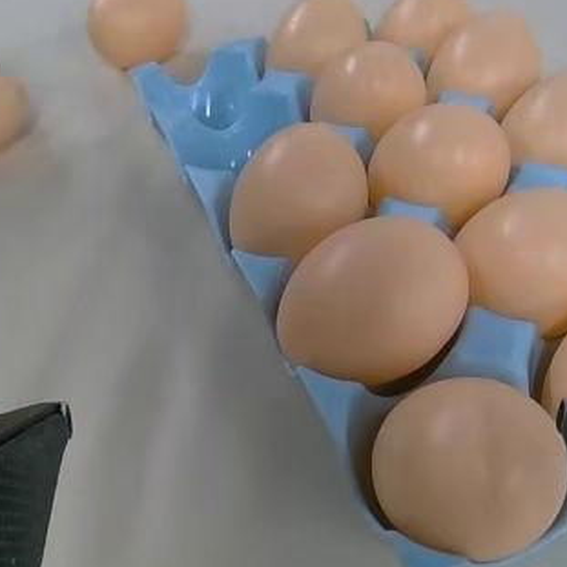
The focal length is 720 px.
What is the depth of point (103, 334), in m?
0.231
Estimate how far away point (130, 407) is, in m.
0.210
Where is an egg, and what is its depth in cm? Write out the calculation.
Position in the image: (371, 305)
Opposite edges: (294, 271), (459, 326)
Size in the image = sqrt((459 - 294)^2 + (326 - 271)^2) = 174 px
Physical size: about 4.5 cm
Distance from the camera = focal length * physical size / size in the image = 720 * 4.5 / 174 = 18.6 cm
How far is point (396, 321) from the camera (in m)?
0.177
